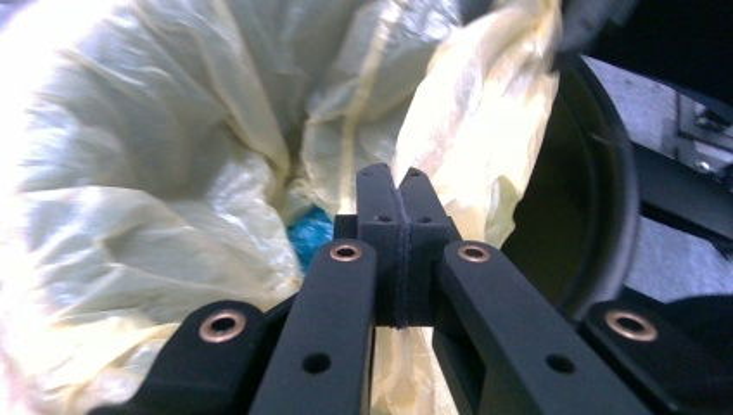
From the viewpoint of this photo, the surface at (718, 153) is 57.9 inches away.
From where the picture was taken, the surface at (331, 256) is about 3.1 inches away.
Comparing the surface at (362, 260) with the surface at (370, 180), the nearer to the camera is the surface at (362, 260).
